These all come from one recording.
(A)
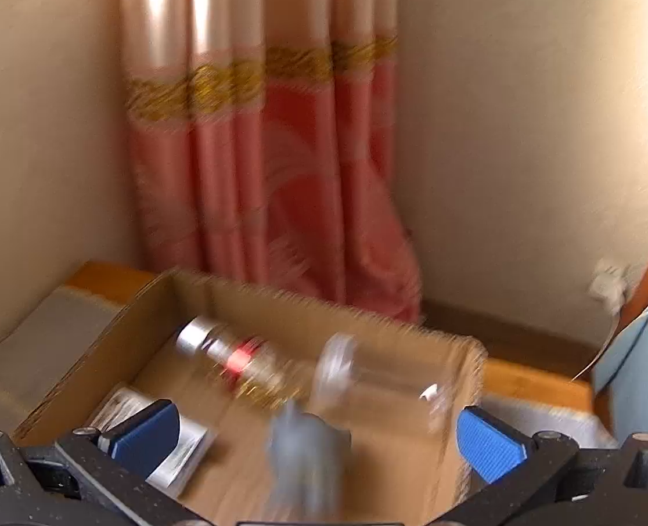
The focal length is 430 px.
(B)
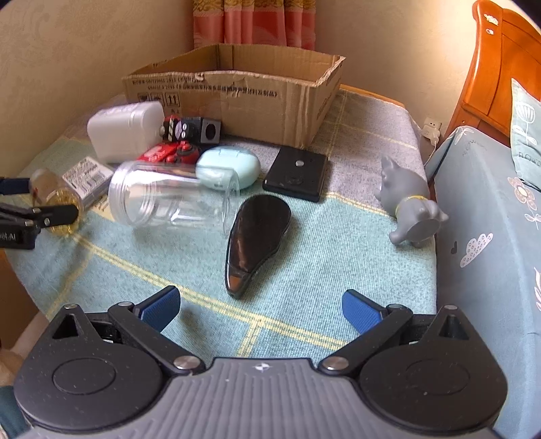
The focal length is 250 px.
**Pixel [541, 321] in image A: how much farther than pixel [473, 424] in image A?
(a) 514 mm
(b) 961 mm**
b

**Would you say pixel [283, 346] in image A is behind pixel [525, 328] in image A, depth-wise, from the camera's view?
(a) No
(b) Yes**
a

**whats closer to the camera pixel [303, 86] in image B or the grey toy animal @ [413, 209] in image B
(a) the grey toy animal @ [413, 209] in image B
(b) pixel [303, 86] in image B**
a

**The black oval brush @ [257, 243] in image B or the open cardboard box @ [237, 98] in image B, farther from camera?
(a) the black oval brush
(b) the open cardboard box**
b

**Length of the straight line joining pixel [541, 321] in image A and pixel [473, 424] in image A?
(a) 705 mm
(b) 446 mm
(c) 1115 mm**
c

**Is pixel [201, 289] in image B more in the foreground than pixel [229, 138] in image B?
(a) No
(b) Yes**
b

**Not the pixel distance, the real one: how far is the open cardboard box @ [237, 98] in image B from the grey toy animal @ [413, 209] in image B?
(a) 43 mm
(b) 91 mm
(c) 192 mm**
c

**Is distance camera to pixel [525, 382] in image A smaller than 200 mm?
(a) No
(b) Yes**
a

